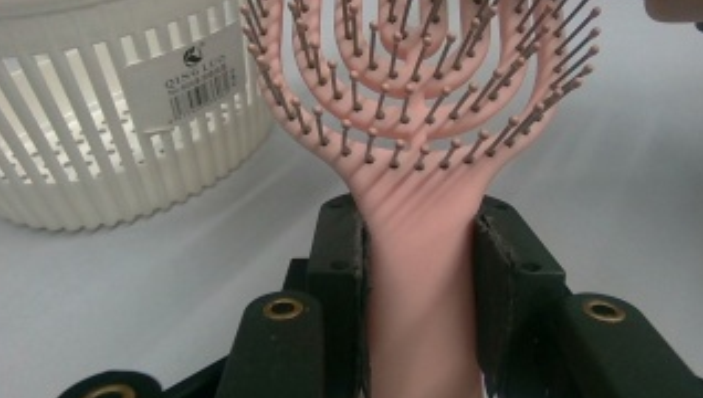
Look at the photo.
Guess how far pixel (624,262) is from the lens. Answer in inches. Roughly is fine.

8 inches

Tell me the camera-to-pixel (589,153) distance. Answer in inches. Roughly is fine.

10 inches

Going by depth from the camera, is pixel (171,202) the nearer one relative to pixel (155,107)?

no

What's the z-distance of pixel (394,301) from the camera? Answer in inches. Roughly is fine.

3 inches

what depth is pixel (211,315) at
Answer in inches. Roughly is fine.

7 inches

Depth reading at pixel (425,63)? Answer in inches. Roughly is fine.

3 inches

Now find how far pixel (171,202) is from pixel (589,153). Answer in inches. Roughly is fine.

8 inches

